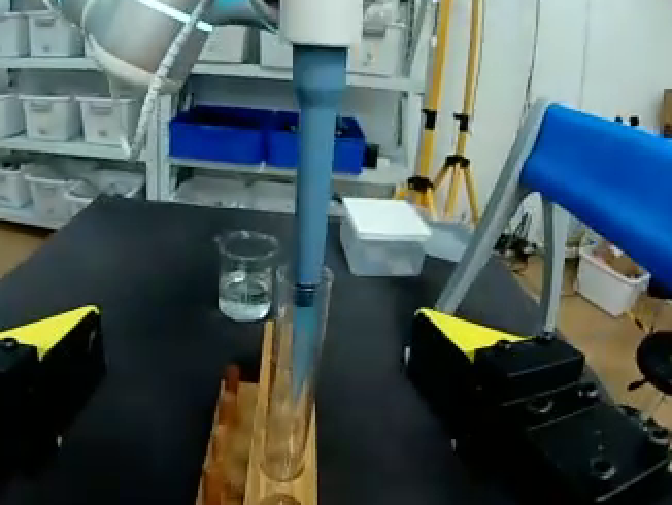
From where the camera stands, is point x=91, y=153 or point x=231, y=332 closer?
point x=231, y=332

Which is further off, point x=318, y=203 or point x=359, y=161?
point x=359, y=161

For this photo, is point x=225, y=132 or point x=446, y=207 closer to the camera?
point x=225, y=132

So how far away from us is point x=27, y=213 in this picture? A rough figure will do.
1.9 metres

